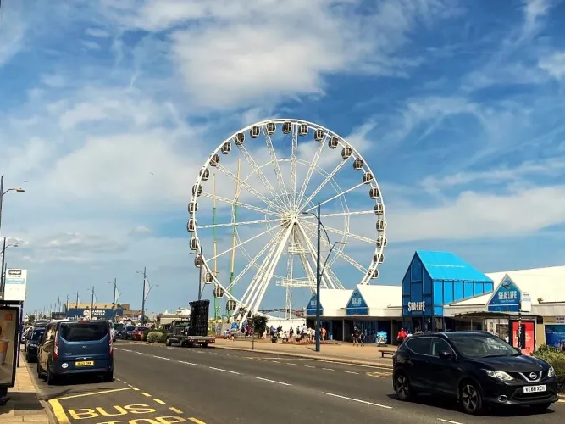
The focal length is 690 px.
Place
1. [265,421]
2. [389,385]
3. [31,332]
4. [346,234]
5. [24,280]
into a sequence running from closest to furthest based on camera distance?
[265,421] → [389,385] → [31,332] → [24,280] → [346,234]

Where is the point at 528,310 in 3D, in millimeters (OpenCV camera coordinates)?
(10545, 4236, 29416)

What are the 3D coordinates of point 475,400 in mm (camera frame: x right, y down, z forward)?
(3558, 3472, 12638)

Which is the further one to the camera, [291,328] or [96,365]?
[291,328]

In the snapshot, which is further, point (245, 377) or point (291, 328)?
point (291, 328)

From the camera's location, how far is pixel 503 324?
29680 mm

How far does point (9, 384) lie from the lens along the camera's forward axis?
13.6 metres

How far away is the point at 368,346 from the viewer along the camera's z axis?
51446 mm

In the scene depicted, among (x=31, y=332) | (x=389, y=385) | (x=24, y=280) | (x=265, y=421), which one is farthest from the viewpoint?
(x=24, y=280)

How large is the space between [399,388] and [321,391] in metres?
2.58

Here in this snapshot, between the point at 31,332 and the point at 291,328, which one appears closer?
the point at 31,332

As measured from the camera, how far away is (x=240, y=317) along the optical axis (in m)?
59.3

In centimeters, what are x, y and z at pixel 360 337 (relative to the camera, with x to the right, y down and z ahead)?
(610, 978, 5383)

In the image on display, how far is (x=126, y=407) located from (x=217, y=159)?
4060 cm

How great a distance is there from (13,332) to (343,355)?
2489 cm

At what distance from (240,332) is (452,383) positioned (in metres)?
57.7

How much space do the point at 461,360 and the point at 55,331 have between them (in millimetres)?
11817

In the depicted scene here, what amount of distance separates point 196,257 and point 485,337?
4026 cm

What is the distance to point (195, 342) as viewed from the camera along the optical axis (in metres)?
50.3

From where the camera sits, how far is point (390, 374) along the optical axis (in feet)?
78.1

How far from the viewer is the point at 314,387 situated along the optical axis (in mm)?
18552

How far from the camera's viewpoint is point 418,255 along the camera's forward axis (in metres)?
49.8

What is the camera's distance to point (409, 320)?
2046 inches
